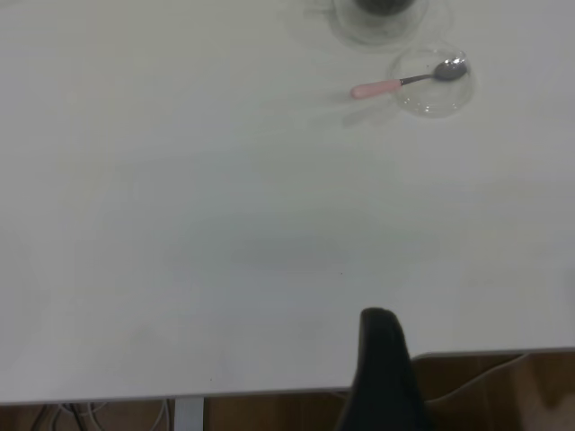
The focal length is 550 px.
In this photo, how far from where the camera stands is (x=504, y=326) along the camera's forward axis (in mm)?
473

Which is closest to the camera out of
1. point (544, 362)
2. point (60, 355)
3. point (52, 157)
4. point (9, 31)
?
point (60, 355)

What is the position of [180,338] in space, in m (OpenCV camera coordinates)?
(-0.096, 0.099, 0.468)

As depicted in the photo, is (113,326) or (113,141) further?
(113,141)

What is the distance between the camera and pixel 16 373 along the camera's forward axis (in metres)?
0.456

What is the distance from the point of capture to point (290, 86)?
0.580 metres

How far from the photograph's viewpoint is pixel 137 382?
453mm

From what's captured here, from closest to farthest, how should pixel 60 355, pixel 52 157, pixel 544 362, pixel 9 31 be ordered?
pixel 60 355, pixel 52 157, pixel 9 31, pixel 544 362

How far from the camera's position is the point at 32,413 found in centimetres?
119.2

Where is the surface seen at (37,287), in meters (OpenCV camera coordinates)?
(-0.224, 0.058, 0.486)

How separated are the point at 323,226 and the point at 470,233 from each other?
0.442ft

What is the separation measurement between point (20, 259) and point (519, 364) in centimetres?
106.6

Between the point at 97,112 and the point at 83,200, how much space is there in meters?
0.101

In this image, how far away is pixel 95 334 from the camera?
1.539 feet

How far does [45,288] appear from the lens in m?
0.486

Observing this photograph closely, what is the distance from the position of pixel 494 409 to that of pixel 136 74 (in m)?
1.002

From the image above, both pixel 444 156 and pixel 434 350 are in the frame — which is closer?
pixel 434 350

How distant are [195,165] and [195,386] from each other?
210 mm

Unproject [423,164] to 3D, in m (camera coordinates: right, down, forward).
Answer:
(0.127, -0.056, 0.540)

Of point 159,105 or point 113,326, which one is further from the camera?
point 159,105

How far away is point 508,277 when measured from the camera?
491mm

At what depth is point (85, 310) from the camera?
478 millimetres

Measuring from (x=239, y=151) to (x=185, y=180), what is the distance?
0.200 feet
